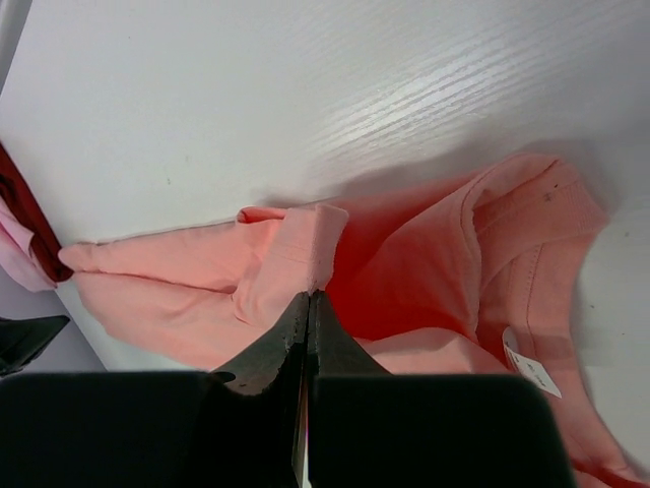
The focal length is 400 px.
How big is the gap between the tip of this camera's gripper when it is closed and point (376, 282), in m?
0.084

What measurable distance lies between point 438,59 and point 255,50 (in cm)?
11.5

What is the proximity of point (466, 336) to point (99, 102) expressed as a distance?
37.8cm

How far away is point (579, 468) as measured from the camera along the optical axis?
0.707ft

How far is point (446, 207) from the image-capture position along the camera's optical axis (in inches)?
7.23

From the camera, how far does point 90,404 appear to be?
0.107ft

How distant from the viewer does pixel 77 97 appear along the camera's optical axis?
1.287 ft

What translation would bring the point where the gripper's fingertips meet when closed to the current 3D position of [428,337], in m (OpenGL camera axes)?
(0.055, -0.025, -0.048)

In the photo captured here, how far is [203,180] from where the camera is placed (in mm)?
328

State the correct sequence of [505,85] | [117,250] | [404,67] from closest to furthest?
[505,85]
[404,67]
[117,250]

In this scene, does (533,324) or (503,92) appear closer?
(503,92)

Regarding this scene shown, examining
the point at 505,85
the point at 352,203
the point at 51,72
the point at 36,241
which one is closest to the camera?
the point at 505,85

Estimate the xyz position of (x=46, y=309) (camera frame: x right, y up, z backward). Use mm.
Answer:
(-584, -130, -825)

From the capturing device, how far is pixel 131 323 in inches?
20.54

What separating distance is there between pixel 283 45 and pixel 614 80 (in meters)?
0.160

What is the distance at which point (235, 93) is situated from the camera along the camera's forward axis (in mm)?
264

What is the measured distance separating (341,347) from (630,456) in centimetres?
21.4

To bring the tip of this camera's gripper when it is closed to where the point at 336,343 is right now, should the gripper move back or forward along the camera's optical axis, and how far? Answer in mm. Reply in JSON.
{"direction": "back", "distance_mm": 55}

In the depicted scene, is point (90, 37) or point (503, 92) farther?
point (90, 37)

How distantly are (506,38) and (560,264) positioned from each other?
3.91 inches

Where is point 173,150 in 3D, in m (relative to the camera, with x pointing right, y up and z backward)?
(-0.129, 0.080, -0.335)

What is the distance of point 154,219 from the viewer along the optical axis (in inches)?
16.12

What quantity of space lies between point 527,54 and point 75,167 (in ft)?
1.611

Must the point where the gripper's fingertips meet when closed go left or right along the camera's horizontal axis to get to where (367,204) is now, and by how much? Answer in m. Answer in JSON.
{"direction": "right", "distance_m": 0.028}

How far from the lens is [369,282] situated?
22.9 cm

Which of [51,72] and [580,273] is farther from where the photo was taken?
[51,72]

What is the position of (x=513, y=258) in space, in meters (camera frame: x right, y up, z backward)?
(0.088, -0.006, -0.188)
